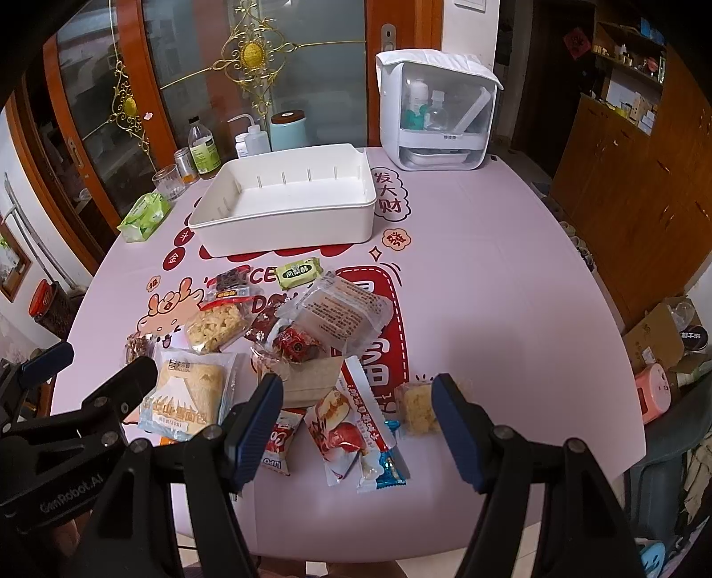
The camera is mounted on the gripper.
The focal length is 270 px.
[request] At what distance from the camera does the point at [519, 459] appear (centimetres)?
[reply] I'd estimate 6.2 centimetres.
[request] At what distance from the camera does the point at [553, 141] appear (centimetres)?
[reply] 186.7 centimetres, roughly.
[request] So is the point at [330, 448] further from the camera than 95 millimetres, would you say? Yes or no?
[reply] Yes
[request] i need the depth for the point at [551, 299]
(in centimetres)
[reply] The depth is 37.7 centimetres.
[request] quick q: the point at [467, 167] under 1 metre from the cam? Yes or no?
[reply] Yes
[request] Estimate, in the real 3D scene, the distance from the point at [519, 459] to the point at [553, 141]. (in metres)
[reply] Looks like 3.200 metres.
